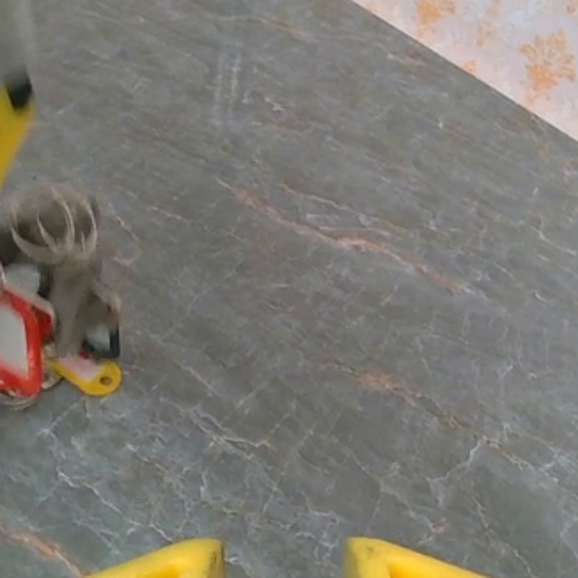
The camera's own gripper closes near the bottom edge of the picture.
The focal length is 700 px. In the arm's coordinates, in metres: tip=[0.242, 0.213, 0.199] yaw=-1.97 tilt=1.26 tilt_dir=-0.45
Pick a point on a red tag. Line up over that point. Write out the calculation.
Red tag: at (7, 320)
Spot straight below the gripper: below the picture
Gap right in the picture ≈ -0.076 m
Gap up in the picture ≈ 0.111 m
Picture right, in the arm's axes = (cos(yaw), sin(yaw)) = (cos(-1.97), sin(-1.97)) = (-0.389, -0.921)
Picture up, in the arm's axes = (-sin(yaw), cos(yaw)) = (0.921, -0.389)
Move = gap right × picture right + gap up × picture up = -0.076 × (-0.389, -0.921) + 0.111 × (0.921, -0.389) = (0.132, 0.027) m
Target = tip + move = (0.242, 0.213) + (0.132, 0.027) = (0.374, 0.240) m
Distance to move = √(0.132² + 0.027²) = 0.135 m
Lined up already (within 0.02 m)? 0.135 ≥ 0.02, so no
